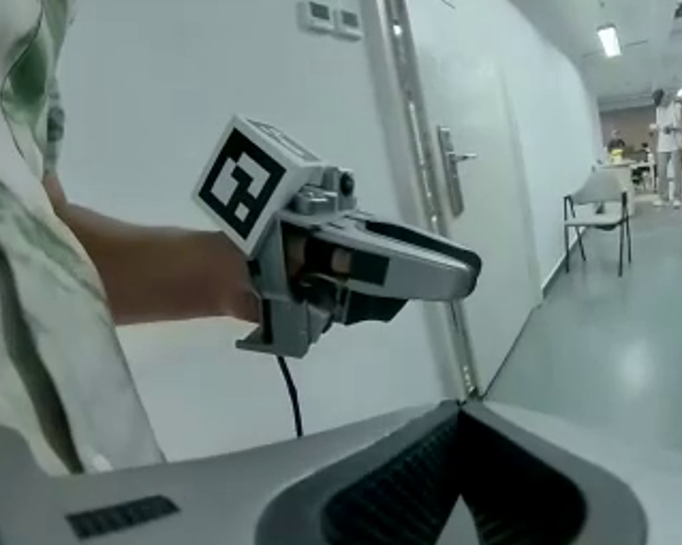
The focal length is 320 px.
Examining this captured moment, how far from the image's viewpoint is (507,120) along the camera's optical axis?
156.6cm

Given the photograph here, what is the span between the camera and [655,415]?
0.760 meters

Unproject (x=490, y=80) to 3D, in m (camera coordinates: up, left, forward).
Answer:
(1.056, -0.740, 1.426)

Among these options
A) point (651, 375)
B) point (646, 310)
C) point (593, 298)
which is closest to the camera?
point (651, 375)

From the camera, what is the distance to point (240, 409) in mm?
775

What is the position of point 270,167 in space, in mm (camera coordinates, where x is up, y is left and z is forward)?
(62, 45, 199)

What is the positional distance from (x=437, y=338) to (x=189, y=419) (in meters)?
0.889

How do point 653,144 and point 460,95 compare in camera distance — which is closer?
point 460,95

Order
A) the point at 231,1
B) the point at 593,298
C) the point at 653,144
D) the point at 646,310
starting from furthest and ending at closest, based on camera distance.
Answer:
the point at 653,144 > the point at 593,298 > the point at 646,310 > the point at 231,1

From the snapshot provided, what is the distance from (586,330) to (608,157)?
298.7 cm

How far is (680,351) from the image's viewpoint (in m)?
0.915

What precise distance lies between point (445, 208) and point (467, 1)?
1221 millimetres

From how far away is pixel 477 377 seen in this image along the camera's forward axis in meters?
1.303

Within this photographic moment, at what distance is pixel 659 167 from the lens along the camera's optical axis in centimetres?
239.0

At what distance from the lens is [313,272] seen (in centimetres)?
21.3

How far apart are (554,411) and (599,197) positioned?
195.5cm

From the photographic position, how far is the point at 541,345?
58.84 inches

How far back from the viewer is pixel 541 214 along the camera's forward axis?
6.339 feet

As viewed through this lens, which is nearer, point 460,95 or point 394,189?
point 394,189

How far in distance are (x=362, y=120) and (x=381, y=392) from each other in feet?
2.904

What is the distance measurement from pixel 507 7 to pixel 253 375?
2.622 meters

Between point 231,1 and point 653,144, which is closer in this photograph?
point 231,1

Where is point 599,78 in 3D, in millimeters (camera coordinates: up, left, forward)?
(2545, -3074, 2734)
